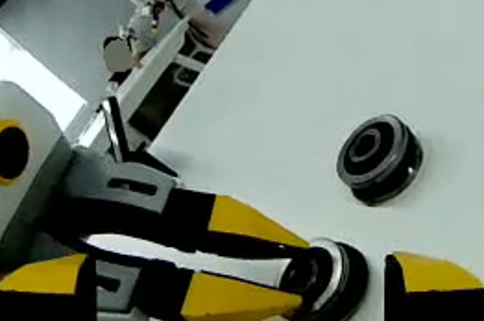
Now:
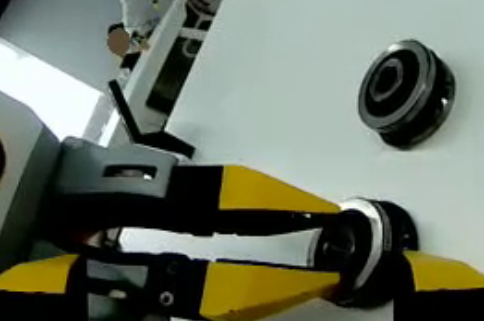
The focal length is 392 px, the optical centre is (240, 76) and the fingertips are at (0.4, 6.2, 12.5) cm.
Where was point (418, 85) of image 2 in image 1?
[390, 154]
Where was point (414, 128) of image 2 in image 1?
[381, 188]
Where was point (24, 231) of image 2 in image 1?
[31, 222]
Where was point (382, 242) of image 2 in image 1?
[340, 278]
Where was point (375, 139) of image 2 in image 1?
[347, 192]
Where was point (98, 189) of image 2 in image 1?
[103, 196]
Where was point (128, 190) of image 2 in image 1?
[129, 202]
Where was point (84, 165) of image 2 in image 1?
[92, 173]
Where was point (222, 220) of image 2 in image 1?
[207, 240]
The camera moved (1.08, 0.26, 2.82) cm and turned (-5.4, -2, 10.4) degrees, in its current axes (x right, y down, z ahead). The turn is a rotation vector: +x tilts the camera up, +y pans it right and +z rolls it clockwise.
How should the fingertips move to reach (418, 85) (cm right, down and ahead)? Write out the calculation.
Same point in image 1: (390, 154)
Lens distortion: too large to triangulate
Depth by eye ≈ 13.9 cm
Right of the camera ≈ 6.8 cm
Down from the camera ≈ 0.3 cm
Offset = (right, down, depth) − fingertips = (6.8, 0.3, 13.9) − (0.4, 6.2, 12.5) = (6.4, -5.9, 1.4) cm
Would the fingertips close on that exact spot? no
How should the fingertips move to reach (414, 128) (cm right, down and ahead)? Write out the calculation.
Same point in image 1: (381, 188)
Lens distortion: too large to triangulate
Depth by eye ≈ 14.3 cm
Right of the camera ≈ 6.9 cm
Down from the camera ≈ 2.0 cm
Offset = (right, down, depth) − fingertips = (6.9, 2.0, 14.3) − (0.4, 6.2, 12.5) = (6.5, -4.2, 1.8) cm
Would the fingertips close on that exact spot? no
